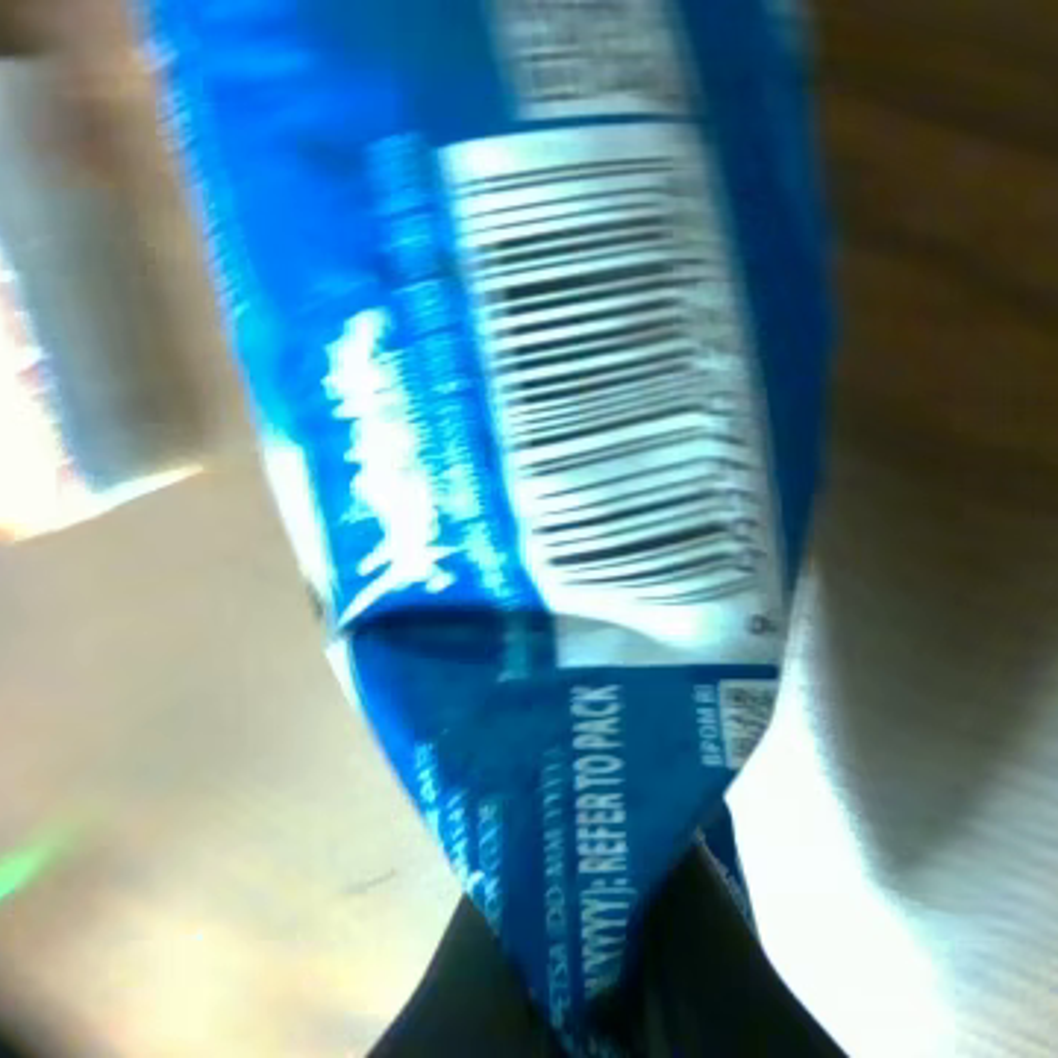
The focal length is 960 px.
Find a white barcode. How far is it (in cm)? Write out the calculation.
Pixel: (595, 260)
Edge pixels: (572, 130), (673, 646)
Span in pixels = √((673 - 572)² + (646 - 130)²) = 526 px
Real span ≈ 3.4 cm
Distance from the camera = focal length × real span / span in pixels = 960 × 3.4 / 526 = 6.2 cm
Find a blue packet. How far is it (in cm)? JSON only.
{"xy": [504, 180], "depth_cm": 5.9}
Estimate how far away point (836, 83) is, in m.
0.096
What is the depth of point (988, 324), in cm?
10.0
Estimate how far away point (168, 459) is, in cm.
16.5
